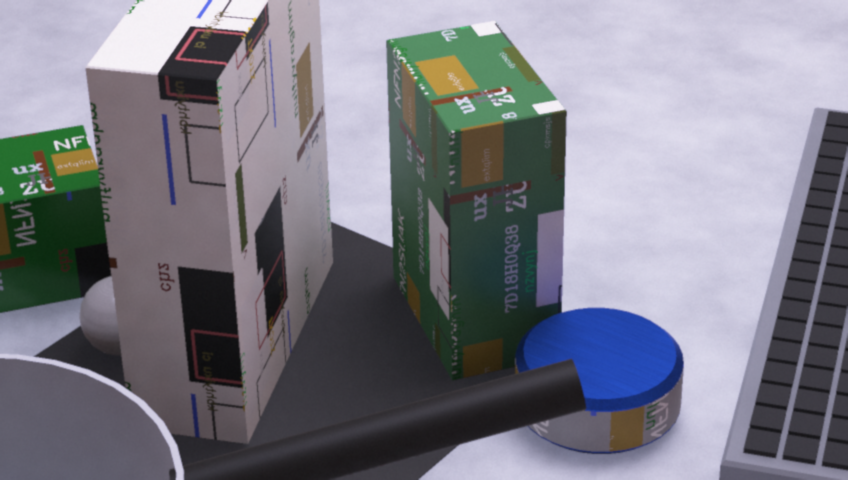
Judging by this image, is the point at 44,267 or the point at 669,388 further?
the point at 44,267

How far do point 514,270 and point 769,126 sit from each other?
1.009 feet

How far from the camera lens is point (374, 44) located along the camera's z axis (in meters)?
1.370

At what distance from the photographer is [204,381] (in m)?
0.998

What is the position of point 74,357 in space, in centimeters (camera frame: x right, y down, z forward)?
(-18.7, 6.3, 107.9)

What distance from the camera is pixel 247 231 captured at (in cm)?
97.2

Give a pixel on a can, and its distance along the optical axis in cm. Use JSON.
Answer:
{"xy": [612, 378], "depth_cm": 99.8}

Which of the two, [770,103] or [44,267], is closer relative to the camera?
[44,267]

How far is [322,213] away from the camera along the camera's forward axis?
1112 mm

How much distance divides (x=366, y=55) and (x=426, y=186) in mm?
343

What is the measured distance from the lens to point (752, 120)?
1.276 meters

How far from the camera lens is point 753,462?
977 mm

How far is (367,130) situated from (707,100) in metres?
0.221

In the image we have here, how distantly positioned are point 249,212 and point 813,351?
0.998 ft

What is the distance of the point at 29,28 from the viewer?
4.587 ft

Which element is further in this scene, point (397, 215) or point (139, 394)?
point (397, 215)

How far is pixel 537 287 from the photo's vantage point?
1040mm

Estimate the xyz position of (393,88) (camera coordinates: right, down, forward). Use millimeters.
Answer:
(-16, -79, 1056)
